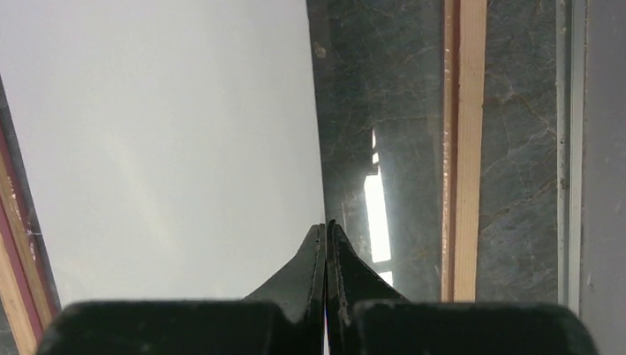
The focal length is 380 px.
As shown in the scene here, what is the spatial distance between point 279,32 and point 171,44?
0.069 metres

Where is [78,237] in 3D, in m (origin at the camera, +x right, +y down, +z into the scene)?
(-0.171, 0.044, 0.285)

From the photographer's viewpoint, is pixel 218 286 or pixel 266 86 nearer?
pixel 266 86

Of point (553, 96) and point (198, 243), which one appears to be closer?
point (553, 96)

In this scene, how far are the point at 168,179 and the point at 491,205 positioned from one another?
8.97 inches

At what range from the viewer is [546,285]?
277 millimetres

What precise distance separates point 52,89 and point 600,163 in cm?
36.8

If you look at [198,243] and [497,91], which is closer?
[497,91]

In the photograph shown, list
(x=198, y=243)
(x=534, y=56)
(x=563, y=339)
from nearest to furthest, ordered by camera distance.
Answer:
1. (x=563, y=339)
2. (x=534, y=56)
3. (x=198, y=243)

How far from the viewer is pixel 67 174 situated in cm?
27.3

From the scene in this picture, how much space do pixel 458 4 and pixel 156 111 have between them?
201 mm

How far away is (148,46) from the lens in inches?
9.81

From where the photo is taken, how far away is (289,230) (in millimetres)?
275

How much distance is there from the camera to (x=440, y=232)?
27.0 centimetres

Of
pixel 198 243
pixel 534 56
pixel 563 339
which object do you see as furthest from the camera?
pixel 198 243

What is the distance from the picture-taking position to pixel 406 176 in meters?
0.261

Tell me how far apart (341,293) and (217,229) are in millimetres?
212

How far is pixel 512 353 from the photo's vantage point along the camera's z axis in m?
0.030

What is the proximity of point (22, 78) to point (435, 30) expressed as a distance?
0.880ft

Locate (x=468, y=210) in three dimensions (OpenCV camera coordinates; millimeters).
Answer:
(104, 22, 249)

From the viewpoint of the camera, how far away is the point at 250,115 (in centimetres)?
25.7

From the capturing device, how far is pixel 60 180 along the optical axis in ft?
0.900

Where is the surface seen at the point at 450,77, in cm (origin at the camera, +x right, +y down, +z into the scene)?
(8.8, -6.4, 24.1)
